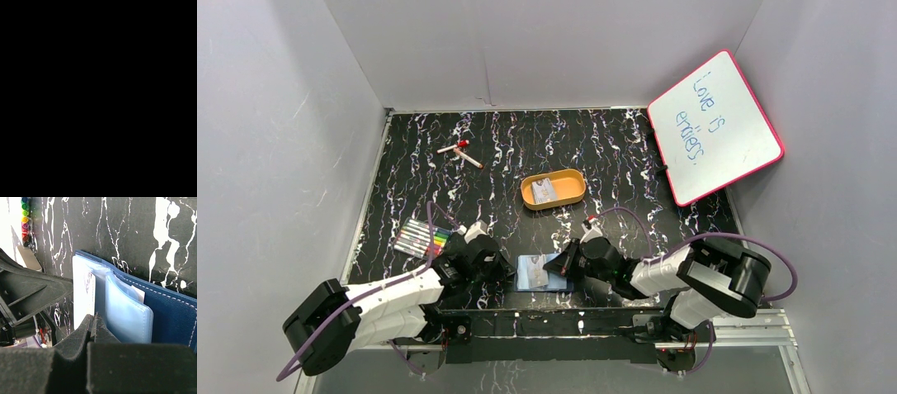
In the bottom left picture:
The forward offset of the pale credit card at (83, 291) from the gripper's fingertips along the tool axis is 0.03 metres.
